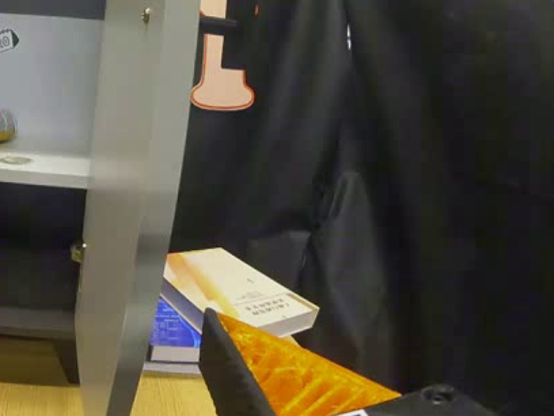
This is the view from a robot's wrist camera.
I'd like the distance from the camera to the spot at (283,192). Measure in meters. Answer: Approx. 1.133 m.
Depth check: is the spot at (432,227) in front of the spot at (236,205) from the camera's point of view? (yes/no) Answer: Yes.
how far between the spot at (431,83) and the spot at (60,250)
Measure in meters. Answer: Approx. 0.774 m.
Camera-to-spot at (60,250) range? Measure in meters. Answer: Approx. 0.587 m.
What's the 3D distance the spot at (236,205) to the spot at (375,307)? Measure in meters. Answer: Approx. 0.466 m.
Give the depth of the spot at (433,271) relative to the camera. Measure in meters. Answer: Approx. 0.882 m.
Which is nearest the camera out of the spot at (375,307) and the spot at (431,83)? Answer: The spot at (431,83).
